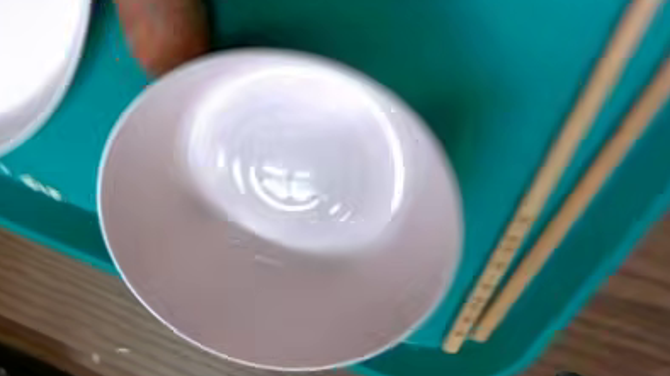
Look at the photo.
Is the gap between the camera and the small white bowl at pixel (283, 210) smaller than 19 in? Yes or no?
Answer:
Yes.
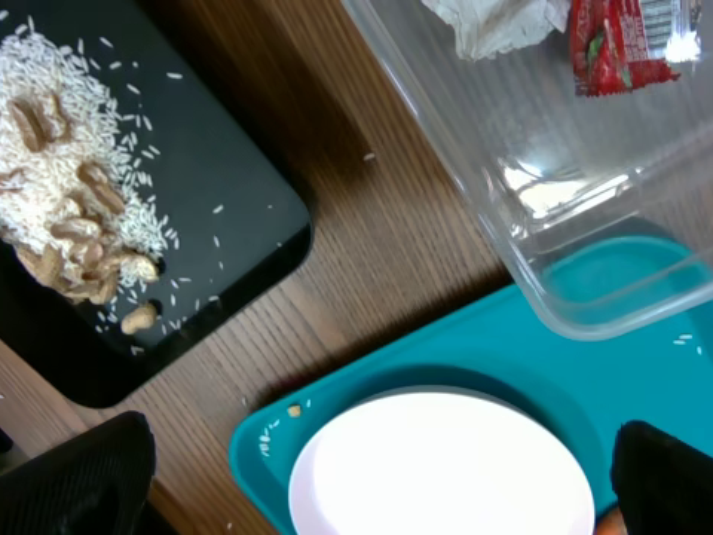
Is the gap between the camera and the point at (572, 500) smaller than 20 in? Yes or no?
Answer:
Yes.
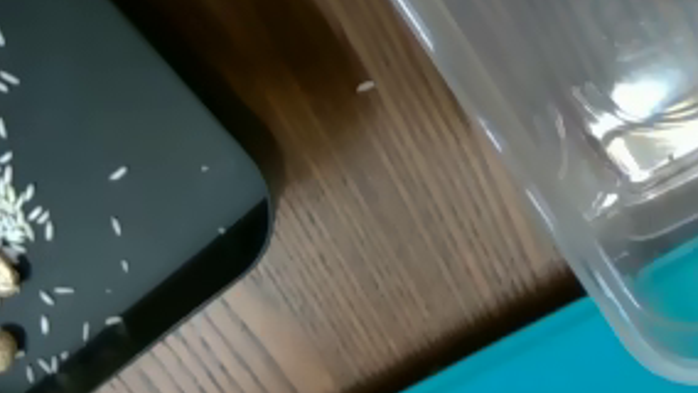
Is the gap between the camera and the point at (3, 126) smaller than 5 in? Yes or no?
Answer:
No.
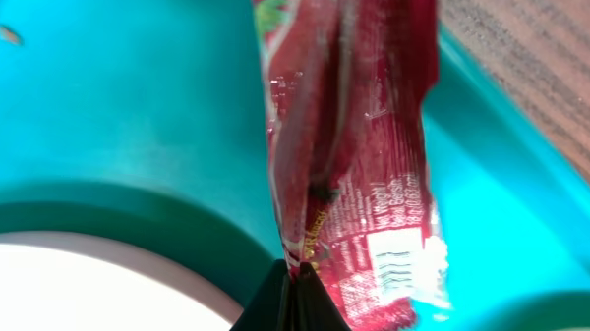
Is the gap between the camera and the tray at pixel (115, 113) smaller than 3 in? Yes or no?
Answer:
No.
